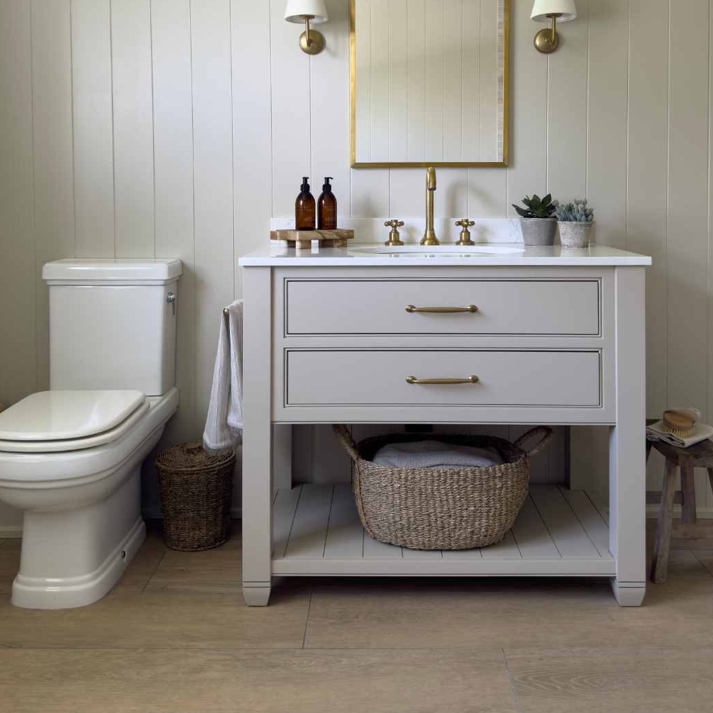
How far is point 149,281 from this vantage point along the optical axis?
2336 millimetres

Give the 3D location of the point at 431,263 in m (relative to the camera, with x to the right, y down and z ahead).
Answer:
(0.18, -0.22, 1.85)

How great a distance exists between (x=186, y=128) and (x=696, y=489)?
6.48ft

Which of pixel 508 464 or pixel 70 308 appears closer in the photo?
pixel 508 464

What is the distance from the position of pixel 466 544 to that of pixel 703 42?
65.0 inches

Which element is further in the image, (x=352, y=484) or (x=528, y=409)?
(x=352, y=484)

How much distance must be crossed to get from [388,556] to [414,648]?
0.27 m

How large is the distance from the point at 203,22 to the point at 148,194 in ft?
1.78

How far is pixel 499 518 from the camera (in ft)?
6.54

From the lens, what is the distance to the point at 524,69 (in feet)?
7.78

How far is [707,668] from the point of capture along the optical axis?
166 centimetres

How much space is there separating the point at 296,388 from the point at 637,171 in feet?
4.24

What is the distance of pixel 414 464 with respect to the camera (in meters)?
2.07

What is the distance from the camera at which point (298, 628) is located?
6.14 ft

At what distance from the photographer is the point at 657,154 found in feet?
7.84

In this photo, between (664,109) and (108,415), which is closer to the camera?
(108,415)

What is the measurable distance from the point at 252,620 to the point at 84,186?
4.63 ft

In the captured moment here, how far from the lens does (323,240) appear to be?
2.24 m

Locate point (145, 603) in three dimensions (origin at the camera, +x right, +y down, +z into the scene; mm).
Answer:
(-529, 618, 1997)

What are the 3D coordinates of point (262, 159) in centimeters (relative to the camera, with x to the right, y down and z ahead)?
(-29, -61, 243)

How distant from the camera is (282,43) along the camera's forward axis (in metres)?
2.38
